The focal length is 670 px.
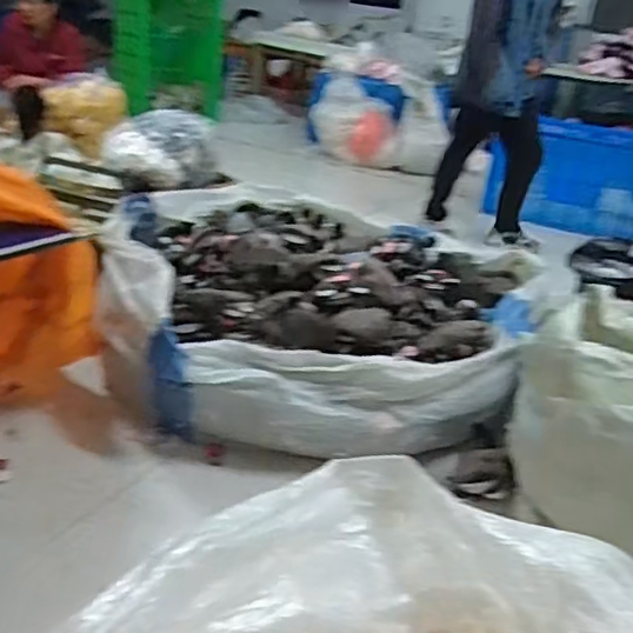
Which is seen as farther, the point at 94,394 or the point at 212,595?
the point at 94,394

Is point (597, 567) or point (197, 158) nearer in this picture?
point (597, 567)

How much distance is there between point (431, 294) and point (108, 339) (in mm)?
897

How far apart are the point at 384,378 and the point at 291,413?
241 millimetres

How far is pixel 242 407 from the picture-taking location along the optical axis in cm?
151.4

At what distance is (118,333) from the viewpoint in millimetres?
1621

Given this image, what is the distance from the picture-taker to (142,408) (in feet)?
5.312

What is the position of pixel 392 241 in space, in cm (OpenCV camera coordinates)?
(24.1, -23.7, 212.7)

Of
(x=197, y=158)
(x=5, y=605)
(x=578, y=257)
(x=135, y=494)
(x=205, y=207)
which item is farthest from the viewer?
(x=197, y=158)

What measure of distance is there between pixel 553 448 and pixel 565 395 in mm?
115

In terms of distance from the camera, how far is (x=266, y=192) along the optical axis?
236.4cm

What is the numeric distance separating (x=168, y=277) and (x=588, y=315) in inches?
37.37

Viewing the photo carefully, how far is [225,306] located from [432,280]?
0.674 metres

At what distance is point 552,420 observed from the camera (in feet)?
4.273

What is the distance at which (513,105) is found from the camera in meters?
2.651

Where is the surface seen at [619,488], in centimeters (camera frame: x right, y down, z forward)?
(55.7, 31.7, 123.2)

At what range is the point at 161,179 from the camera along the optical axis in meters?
2.462

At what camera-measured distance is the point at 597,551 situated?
3.212 feet

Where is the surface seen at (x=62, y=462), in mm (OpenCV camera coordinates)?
(-576, 333, 1522)

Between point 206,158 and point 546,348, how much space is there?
5.582 ft

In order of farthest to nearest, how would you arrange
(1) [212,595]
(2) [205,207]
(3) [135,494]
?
(2) [205,207] > (3) [135,494] > (1) [212,595]

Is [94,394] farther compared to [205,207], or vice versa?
[205,207]

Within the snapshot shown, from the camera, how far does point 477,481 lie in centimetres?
145.0
